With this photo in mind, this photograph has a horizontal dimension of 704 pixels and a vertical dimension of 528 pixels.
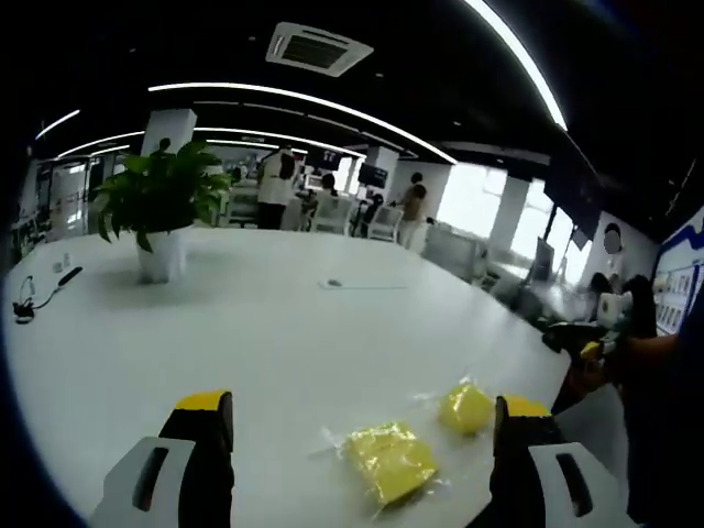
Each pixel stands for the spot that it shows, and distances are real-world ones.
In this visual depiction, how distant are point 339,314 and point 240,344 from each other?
0.749 ft

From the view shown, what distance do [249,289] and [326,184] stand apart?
2.695 meters

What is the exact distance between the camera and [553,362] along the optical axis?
50.5 cm

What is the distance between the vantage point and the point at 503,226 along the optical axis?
165.96 inches

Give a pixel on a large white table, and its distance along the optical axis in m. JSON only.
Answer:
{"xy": [253, 329], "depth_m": 0.371}

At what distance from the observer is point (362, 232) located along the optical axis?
364.6 cm

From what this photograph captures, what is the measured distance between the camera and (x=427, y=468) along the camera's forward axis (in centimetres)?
17.8

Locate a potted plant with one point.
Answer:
[163,209]

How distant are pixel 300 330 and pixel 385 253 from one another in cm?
77.4

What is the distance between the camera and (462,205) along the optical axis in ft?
16.482

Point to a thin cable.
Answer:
(48, 295)

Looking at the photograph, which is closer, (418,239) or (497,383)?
(497,383)

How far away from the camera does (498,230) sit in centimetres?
429.8

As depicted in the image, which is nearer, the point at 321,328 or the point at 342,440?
the point at 342,440

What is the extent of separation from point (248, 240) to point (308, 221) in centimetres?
220.6

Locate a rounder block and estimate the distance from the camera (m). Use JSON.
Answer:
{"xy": [466, 408], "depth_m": 0.266}

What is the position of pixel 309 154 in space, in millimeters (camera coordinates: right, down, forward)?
(-769, -1899, 2866)

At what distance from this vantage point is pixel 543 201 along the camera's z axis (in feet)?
11.190

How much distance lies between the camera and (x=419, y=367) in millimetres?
395

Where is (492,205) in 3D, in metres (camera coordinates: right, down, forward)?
(2.870, -1.845, 4.392)
